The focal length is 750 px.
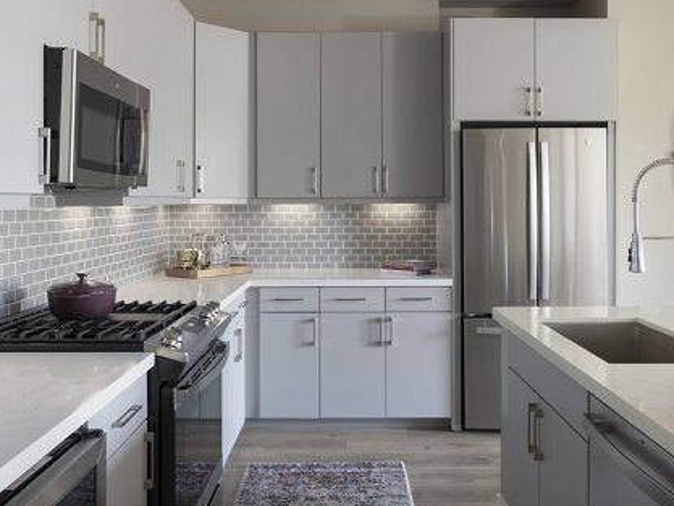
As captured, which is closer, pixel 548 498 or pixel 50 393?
pixel 50 393

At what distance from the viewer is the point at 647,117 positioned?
14.2 feet

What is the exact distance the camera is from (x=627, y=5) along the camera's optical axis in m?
4.34

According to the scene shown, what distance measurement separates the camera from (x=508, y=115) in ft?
13.9

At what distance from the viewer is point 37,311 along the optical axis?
8.94 ft

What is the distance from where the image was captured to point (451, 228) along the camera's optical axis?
427 centimetres

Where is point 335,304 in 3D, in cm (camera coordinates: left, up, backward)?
(1, -30, -434)

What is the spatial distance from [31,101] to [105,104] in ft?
1.31

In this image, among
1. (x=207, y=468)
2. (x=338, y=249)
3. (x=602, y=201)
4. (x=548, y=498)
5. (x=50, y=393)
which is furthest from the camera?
(x=338, y=249)

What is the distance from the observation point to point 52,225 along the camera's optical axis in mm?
2971

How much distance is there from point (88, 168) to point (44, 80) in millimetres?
292

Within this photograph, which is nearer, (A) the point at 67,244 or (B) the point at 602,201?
(A) the point at 67,244

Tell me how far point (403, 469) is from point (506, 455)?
1.02m

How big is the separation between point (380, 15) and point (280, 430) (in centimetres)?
267

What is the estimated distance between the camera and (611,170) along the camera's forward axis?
428 cm

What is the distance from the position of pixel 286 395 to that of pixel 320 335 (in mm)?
401

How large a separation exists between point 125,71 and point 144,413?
1331mm

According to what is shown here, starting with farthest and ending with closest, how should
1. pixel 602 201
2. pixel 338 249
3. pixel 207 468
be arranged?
pixel 338 249
pixel 602 201
pixel 207 468

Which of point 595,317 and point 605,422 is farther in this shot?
point 595,317

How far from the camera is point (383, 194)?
4556mm

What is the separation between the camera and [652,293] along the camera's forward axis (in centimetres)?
440

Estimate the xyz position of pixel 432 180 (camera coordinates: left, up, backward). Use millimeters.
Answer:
(-580, 443, -4530)

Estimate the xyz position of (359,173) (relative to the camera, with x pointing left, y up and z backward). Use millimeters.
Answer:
(-139, 484, -4561)
